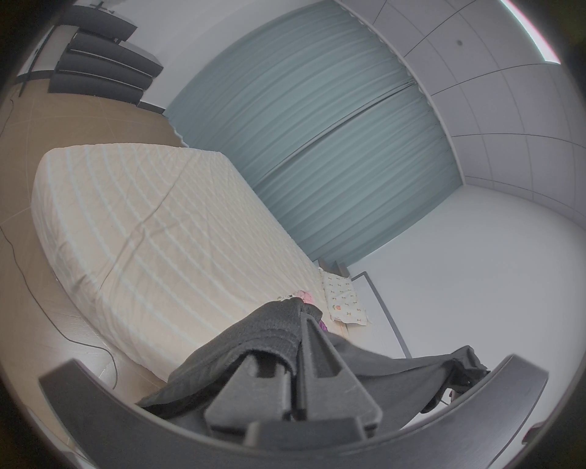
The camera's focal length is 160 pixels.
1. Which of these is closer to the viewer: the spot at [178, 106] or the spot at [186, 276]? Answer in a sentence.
Comparing the spot at [178, 106] and the spot at [186, 276], the smaller distance from the camera belongs to the spot at [186, 276].
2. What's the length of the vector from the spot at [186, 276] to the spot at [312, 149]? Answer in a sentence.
The distance of the spot at [186, 276] from the spot at [312, 149] is about 1.70 m.
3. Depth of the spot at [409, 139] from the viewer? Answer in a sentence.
The depth of the spot at [409, 139] is 1.49 m.
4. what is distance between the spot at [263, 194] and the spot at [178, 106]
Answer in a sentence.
The distance separating the spot at [263, 194] and the spot at [178, 106] is roughly 1.71 m.
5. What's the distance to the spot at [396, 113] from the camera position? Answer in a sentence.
The spot at [396, 113] is at a depth of 1.39 m.
